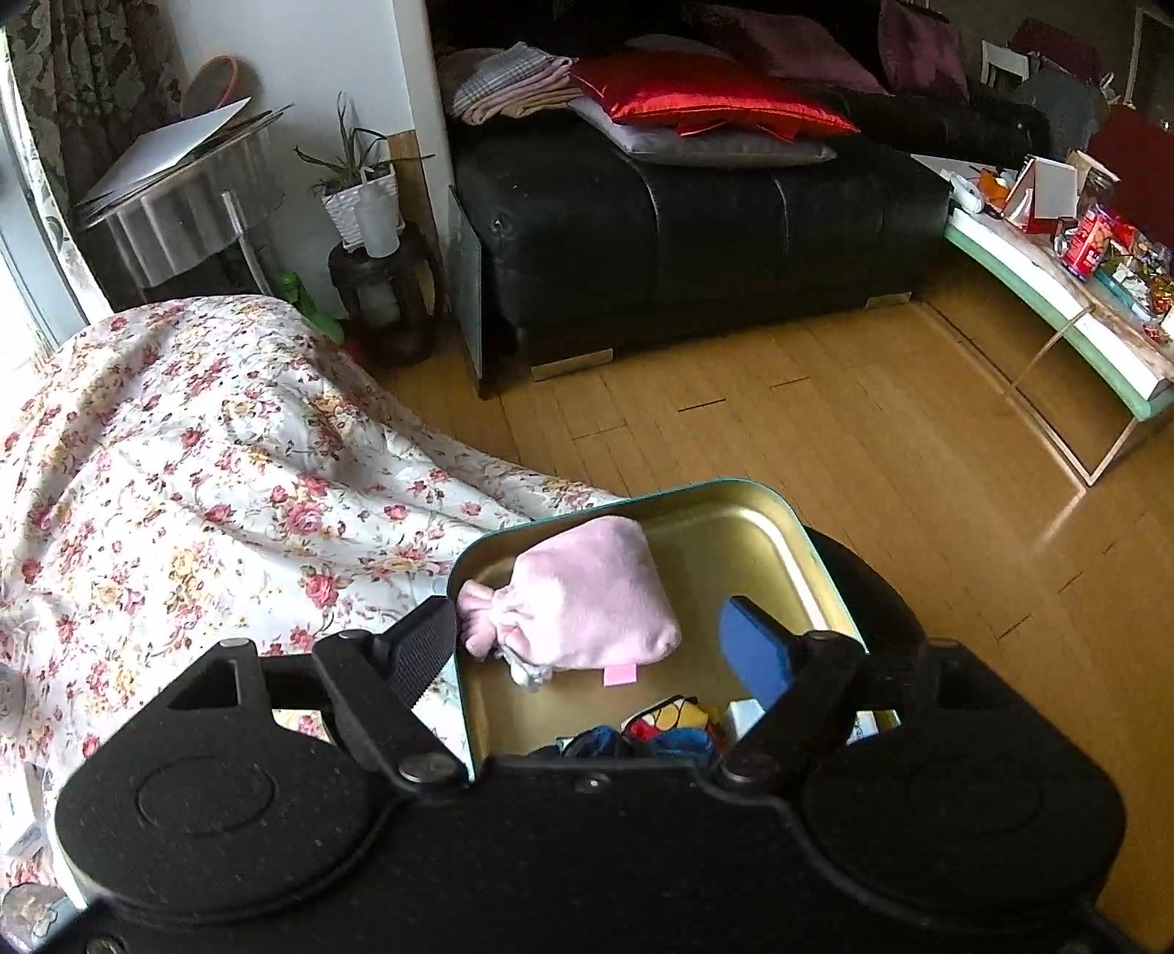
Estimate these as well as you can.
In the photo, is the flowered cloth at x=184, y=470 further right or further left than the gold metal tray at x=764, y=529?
left
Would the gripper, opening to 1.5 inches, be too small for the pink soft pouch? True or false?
true
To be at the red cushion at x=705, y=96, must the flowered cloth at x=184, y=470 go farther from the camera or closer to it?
farther
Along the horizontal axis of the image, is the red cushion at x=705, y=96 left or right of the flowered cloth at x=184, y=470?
right
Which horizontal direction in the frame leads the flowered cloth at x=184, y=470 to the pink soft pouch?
right
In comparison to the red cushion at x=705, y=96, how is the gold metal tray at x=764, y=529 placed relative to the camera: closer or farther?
closer
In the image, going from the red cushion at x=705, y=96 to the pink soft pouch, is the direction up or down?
down
